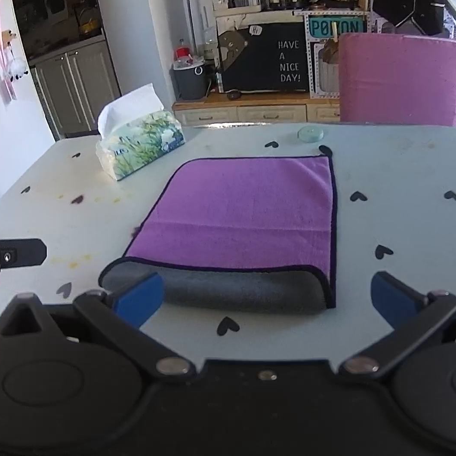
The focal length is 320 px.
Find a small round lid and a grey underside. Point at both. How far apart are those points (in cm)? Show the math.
Small round lid: at (310, 134), depth ≈ 63.6 cm
Grey underside: at (246, 291), depth ≈ 35.9 cm
Offset in the image plane ≈ 25.9 cm
Depth offset = 63.6 - 35.9 = 27.7 cm
Distance = √(offset in the image plane² + depth offset²) = √(25.9² + 27.7²) = 37.9 cm
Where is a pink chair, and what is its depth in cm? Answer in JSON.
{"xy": [399, 82], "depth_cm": 165.9}
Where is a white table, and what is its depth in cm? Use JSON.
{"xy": [435, 241], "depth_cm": 39.7}
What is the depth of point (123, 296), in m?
0.096
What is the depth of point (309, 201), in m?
0.485
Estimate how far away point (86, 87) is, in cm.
228.0
